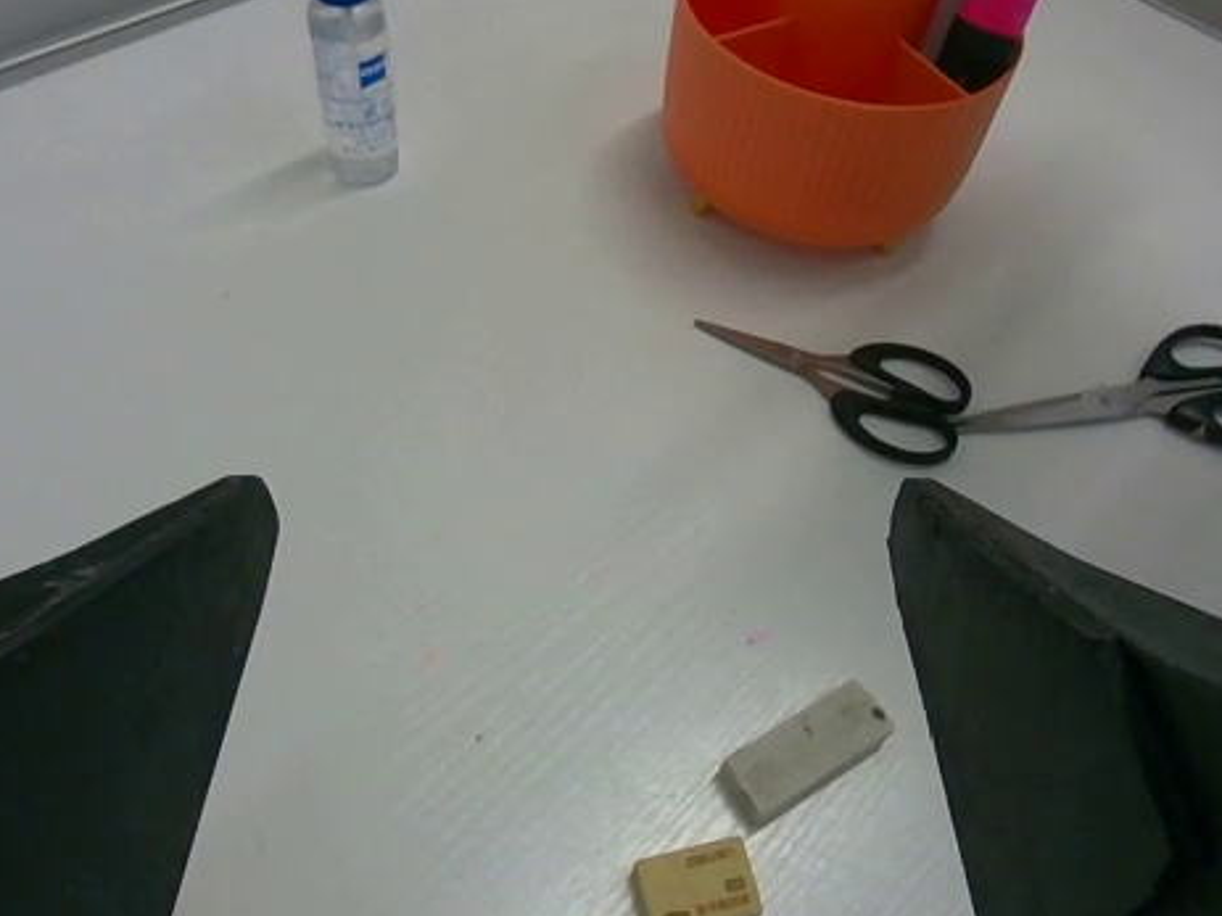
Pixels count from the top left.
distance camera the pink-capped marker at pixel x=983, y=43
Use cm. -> The depth is 40.3cm.
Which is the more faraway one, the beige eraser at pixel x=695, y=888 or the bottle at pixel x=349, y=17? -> I think the bottle.
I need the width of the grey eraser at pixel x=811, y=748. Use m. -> Roughly 0.022m.
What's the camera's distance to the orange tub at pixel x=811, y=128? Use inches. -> Somewhere near 15.7in.
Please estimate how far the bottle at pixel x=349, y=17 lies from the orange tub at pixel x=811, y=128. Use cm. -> Close to 18.8cm.
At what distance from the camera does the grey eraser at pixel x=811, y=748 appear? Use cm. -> Its depth is about 31.8cm.
